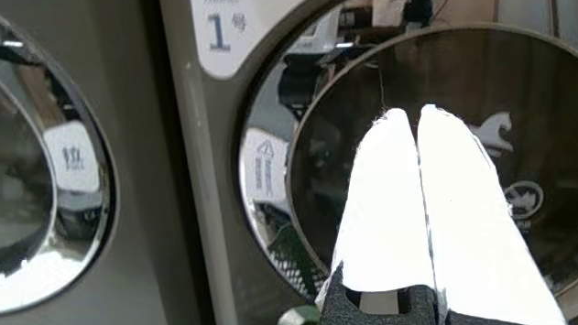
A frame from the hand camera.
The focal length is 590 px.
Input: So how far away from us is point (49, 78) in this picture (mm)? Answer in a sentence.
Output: The estimated depth of point (49, 78) from the camera is 707mm.
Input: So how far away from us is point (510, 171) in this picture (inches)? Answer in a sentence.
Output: The z-distance from the camera to point (510, 171) is 26.5in.
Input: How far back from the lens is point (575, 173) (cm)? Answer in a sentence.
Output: The camera is separated from point (575, 173) by 67.0cm.
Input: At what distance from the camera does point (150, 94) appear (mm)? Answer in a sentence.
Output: The z-distance from the camera to point (150, 94) is 735mm.
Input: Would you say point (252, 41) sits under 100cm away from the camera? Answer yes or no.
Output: yes
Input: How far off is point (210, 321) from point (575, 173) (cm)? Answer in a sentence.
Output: The segment joining point (575, 173) and point (210, 321) has a length of 61.0cm.
